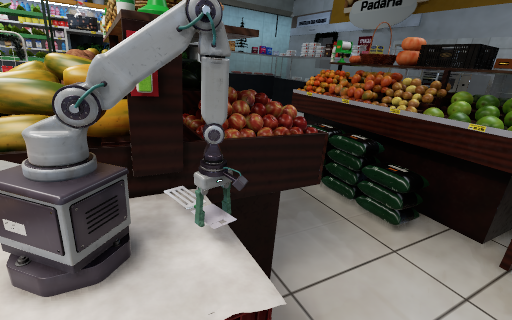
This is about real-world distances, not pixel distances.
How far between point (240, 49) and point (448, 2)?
7861 millimetres

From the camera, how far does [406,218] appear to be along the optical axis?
2.176m

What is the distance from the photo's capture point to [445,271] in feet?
5.694

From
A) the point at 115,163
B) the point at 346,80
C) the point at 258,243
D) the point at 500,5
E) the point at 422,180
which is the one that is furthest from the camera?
the point at 500,5

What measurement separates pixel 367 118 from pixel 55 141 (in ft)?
8.663

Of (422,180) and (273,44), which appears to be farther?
(273,44)

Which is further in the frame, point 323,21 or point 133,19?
point 323,21

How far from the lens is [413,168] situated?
2.469 metres

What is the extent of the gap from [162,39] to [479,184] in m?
2.442

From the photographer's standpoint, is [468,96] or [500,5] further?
[500,5]

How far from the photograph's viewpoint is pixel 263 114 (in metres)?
1.192

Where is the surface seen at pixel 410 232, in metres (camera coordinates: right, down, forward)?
(1.221, 0.573, 2.139)

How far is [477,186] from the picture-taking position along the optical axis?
2.051 m

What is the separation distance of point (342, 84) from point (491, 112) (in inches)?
58.09

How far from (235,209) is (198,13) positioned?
911 millimetres

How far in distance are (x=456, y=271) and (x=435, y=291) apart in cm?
31.4

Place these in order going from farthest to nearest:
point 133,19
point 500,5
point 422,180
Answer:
point 500,5 → point 422,180 → point 133,19

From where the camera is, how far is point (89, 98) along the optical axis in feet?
1.628

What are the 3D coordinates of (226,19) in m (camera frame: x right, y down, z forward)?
(-1.214, -5.782, 11.135)

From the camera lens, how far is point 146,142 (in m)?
0.852

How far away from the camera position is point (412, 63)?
9.191ft

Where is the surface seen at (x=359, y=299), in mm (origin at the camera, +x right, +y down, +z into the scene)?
(561, 755, 1465)

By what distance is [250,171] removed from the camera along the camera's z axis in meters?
1.110
